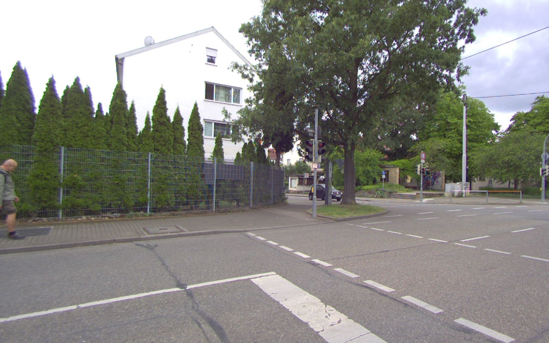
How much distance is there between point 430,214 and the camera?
13.4 m

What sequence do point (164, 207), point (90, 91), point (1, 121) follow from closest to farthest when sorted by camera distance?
point (1, 121) → point (90, 91) → point (164, 207)

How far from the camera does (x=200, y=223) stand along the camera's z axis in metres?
8.68

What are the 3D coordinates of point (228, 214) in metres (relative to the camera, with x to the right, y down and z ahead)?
(-1.72, 1.53, 10.96)

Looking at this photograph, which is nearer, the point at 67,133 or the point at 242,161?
the point at 67,133

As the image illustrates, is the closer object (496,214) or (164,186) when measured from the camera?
(164,186)

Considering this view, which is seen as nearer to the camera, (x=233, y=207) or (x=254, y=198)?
(x=233, y=207)

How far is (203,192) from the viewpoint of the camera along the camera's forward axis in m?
11.9

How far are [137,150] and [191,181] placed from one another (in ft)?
7.09

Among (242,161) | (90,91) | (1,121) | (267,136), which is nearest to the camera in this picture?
(1,121)

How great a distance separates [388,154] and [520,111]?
17.6m

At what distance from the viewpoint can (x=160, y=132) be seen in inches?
416

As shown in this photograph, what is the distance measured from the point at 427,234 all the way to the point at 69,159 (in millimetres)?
10731

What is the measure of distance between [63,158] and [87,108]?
5.38ft

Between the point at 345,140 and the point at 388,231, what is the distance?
6.55 m

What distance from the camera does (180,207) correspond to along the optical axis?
36.9ft

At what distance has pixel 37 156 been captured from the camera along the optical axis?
8577 mm

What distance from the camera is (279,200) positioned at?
1774 centimetres

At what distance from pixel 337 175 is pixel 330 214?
26878 mm

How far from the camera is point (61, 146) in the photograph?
888cm

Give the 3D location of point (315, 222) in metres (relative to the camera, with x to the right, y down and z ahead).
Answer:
(1.42, 1.71, 10.19)

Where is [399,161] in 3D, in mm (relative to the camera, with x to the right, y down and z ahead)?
(16486, -1273, 38660)

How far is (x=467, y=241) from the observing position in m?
7.22
